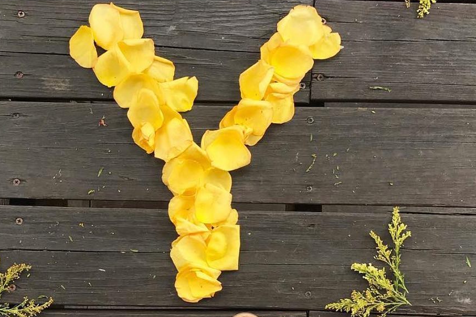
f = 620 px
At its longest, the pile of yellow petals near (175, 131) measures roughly 371 mm.
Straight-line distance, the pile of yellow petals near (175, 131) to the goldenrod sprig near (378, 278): 324 mm.
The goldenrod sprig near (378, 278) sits 811 mm from the camera.
